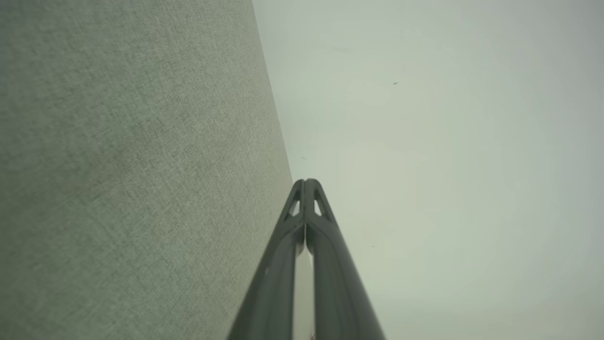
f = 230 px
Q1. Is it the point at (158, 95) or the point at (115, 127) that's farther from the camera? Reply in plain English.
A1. It would be the point at (158, 95).

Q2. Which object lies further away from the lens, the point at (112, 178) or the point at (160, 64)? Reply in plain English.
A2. It's the point at (160, 64).

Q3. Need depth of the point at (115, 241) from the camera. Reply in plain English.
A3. 0.132 meters or so.

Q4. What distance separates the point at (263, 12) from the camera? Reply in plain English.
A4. That's 0.469 meters.

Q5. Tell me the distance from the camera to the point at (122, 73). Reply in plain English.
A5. Approximately 0.142 meters.

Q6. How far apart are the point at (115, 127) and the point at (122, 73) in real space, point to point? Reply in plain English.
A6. 0.036 meters

